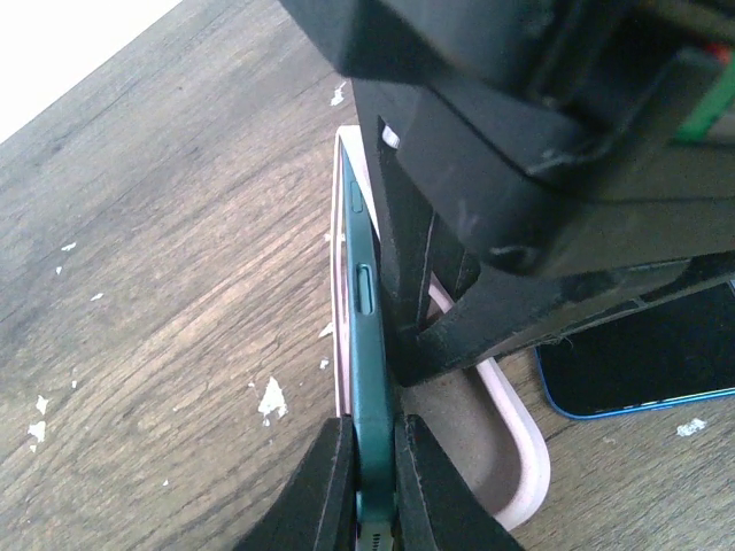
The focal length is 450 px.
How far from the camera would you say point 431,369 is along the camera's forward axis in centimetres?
10.0

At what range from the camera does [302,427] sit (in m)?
0.20

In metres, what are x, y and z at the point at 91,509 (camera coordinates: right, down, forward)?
(-0.143, 0.117, 0.227)

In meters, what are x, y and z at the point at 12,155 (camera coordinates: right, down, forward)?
(-0.368, -0.127, 0.454)

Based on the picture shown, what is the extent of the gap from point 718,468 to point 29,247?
17.96 inches

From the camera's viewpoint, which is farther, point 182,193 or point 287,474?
point 182,193

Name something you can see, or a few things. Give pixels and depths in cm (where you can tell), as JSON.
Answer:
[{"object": "dark green phone", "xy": [366, 333], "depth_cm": 10.1}, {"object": "pale pink case", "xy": [507, 436]}]

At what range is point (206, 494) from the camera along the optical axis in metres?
0.21

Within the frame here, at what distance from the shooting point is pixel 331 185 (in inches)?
10.26

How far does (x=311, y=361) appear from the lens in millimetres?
215

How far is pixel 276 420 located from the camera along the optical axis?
0.685 ft

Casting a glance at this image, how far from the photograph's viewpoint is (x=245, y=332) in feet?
0.78

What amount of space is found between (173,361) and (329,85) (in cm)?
20.1

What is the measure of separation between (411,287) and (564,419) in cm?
9.7

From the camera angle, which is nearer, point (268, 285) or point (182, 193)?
point (268, 285)

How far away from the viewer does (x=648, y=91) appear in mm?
28

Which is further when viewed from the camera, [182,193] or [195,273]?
[182,193]
